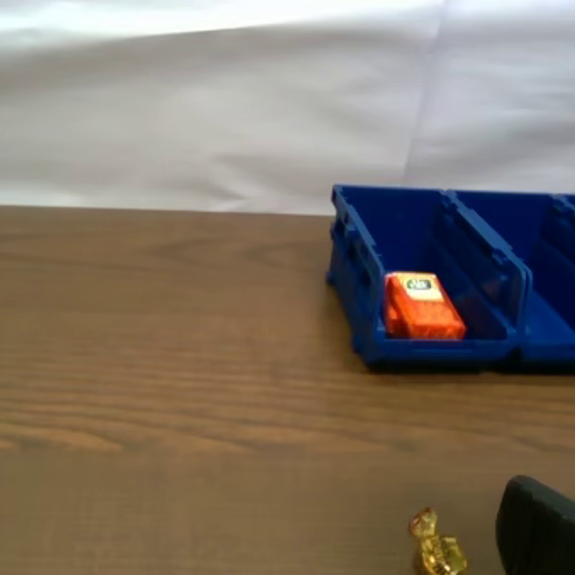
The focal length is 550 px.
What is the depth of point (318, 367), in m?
0.390
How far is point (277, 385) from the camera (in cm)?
37.2
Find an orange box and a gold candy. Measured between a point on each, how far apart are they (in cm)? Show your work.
Orange box: at (421, 312), depth ≈ 37.4 cm
Gold candy: at (440, 557), depth ≈ 25.6 cm
Difference across the image ≈ 11.8 cm
Depth difference = 37.4 - 25.6 = 11.8 cm
Distance = sqrt(difference across the image^2 + depth difference^2) = sqrt(11.8^2 + 11.8^2) = 16.7 cm
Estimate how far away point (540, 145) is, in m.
0.566
